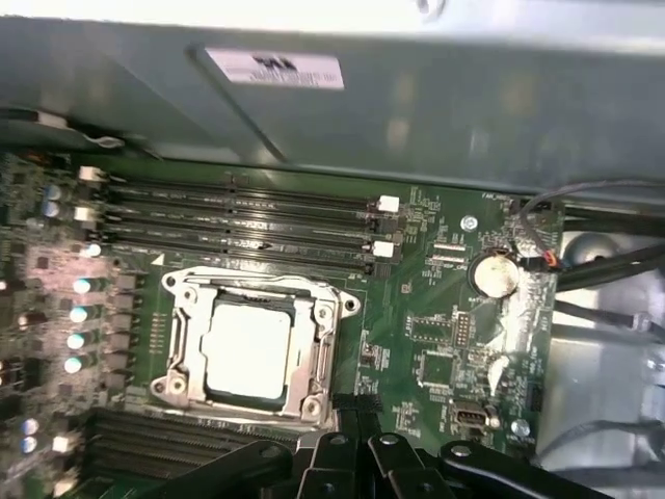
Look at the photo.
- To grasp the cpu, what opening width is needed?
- About 4.4cm
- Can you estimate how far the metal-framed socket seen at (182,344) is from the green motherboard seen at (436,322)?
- About 12.9cm
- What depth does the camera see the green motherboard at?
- About 20.2cm
